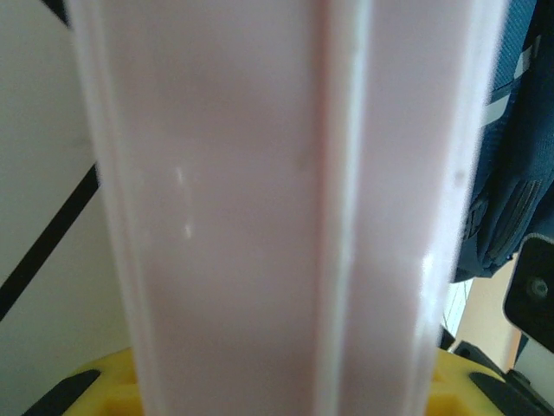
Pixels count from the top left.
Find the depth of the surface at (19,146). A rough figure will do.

approximately 62 mm

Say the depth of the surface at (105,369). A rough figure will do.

approximately 64 mm

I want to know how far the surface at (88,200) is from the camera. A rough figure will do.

approximately 73 mm

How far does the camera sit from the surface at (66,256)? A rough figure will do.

approximately 72 mm

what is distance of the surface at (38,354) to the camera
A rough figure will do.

approximately 72 mm

